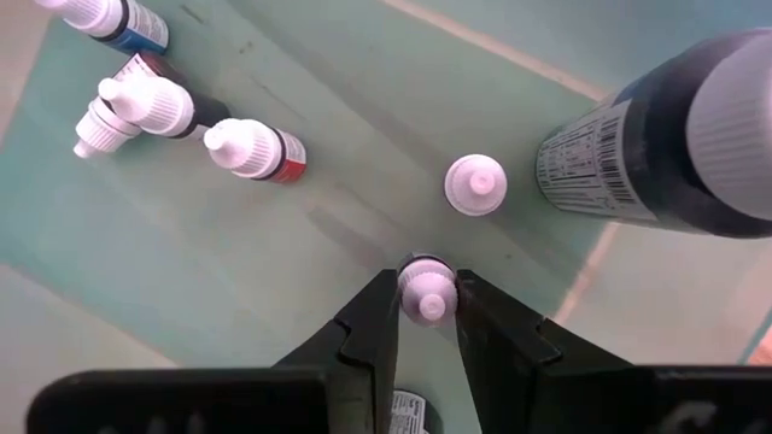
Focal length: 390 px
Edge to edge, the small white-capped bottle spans 1.8 centimetres.
